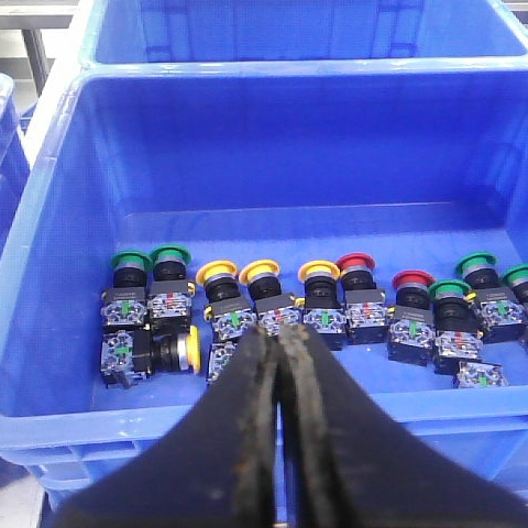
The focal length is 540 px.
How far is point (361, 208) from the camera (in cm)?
57.8
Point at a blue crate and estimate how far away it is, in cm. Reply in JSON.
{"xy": [129, 30], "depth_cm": 63.7}
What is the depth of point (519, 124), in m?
0.514
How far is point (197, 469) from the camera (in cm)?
6.2
